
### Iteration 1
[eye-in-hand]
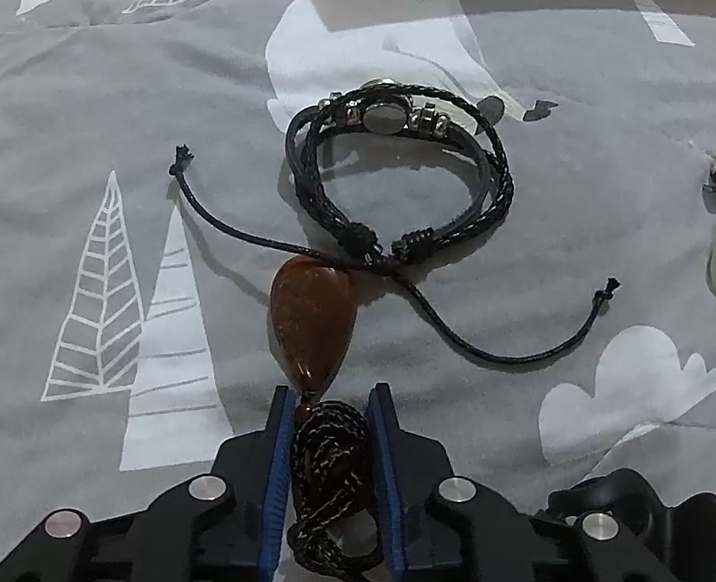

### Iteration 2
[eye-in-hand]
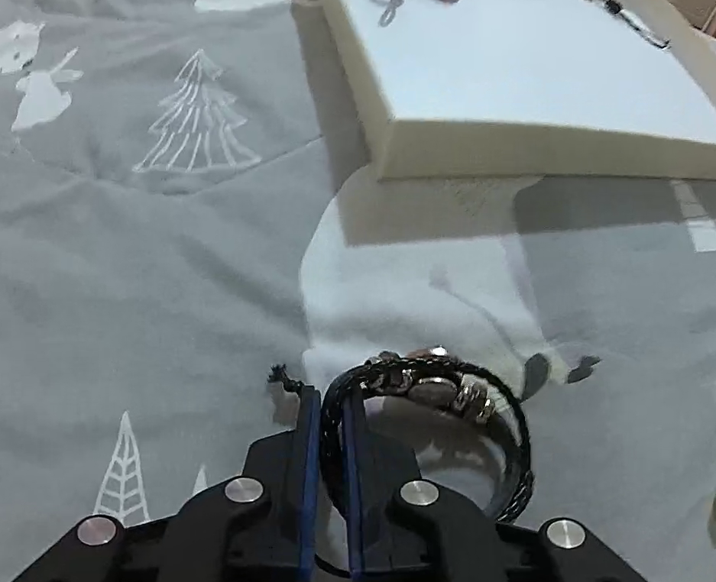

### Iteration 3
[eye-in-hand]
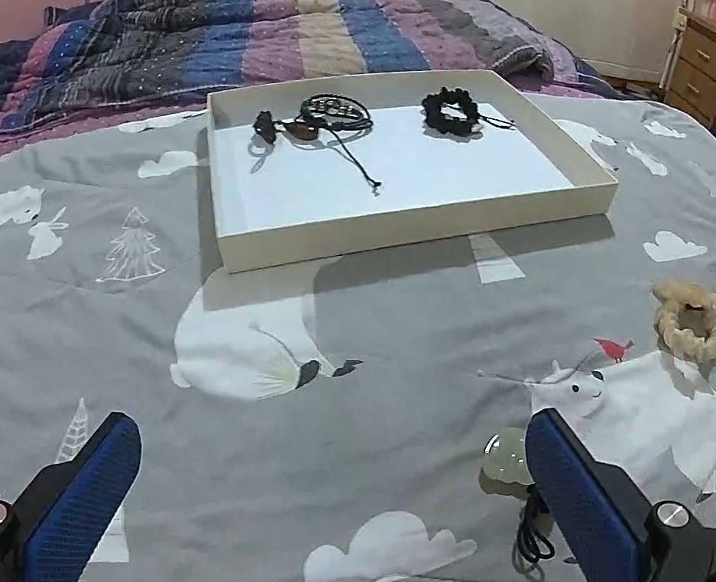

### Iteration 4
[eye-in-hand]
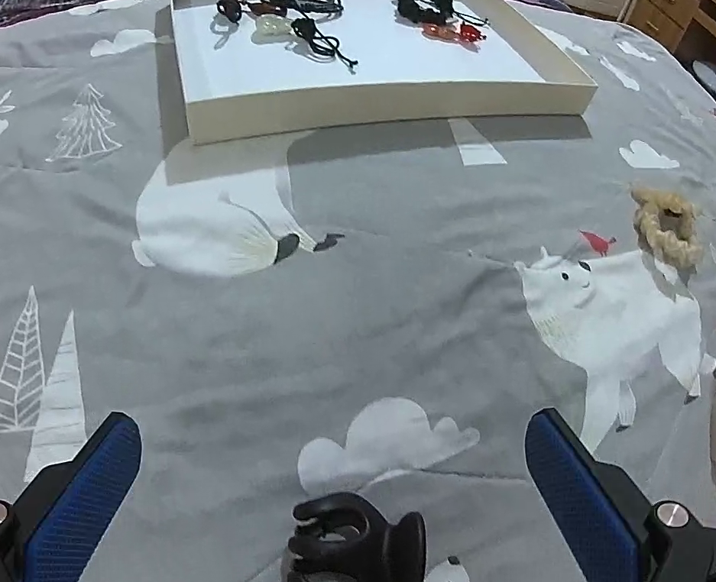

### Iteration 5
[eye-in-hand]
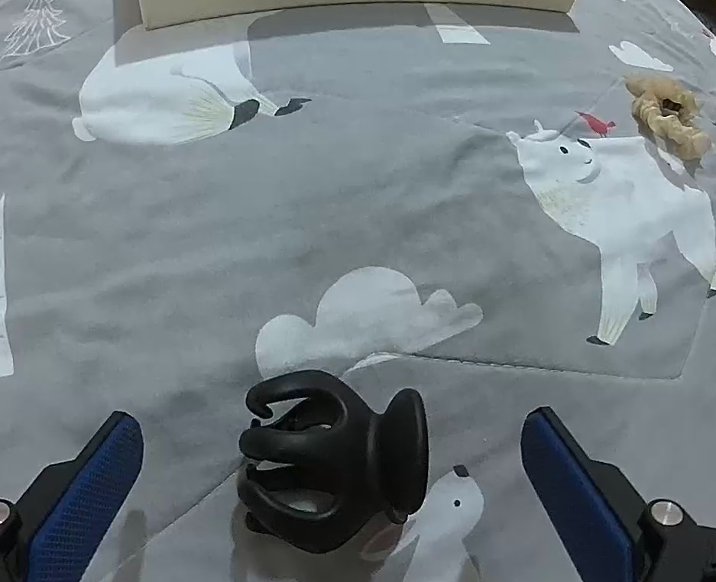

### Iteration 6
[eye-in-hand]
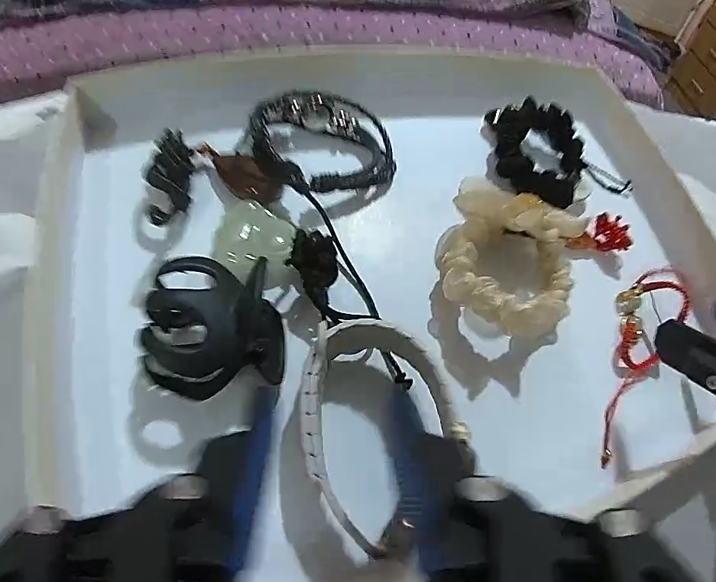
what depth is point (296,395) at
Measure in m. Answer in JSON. {"answer_m": 0.17}
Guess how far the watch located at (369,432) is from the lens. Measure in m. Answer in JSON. {"answer_m": 0.17}
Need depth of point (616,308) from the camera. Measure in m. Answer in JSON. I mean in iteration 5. {"answer_m": 0.18}
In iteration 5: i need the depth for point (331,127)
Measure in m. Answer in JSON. {"answer_m": 0.20}
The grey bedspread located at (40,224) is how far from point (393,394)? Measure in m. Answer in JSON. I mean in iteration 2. {"answer_m": 0.15}
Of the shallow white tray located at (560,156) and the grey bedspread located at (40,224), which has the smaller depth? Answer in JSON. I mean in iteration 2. {"answer": "grey bedspread"}
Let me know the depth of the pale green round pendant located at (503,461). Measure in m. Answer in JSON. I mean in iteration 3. {"answer_m": 0.23}
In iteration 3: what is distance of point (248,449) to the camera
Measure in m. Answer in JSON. {"answer_m": 0.23}
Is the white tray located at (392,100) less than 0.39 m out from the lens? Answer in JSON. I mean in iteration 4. {"answer": true}
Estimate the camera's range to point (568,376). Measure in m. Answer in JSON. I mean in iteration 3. {"answer_m": 0.27}
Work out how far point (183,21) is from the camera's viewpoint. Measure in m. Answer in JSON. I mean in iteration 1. {"answer_m": 0.17}
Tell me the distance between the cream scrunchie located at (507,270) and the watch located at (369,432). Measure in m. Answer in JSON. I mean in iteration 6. {"answer_m": 0.10}
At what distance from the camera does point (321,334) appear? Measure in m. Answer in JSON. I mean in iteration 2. {"answer_m": 0.15}
